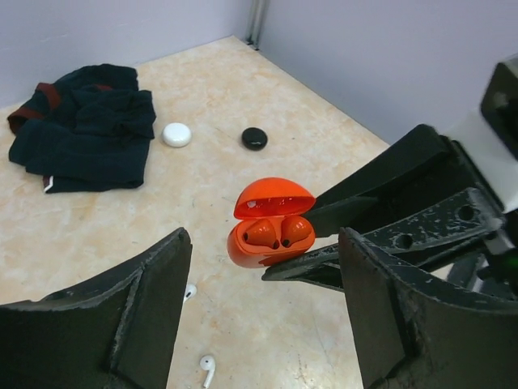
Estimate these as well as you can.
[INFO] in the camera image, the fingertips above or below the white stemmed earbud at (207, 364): above
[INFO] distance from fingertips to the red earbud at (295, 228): 2.4 cm
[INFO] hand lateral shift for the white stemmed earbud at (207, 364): 6.3 cm to the left
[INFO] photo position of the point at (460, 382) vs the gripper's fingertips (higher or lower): lower
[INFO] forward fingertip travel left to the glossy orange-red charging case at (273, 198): 2.0 cm
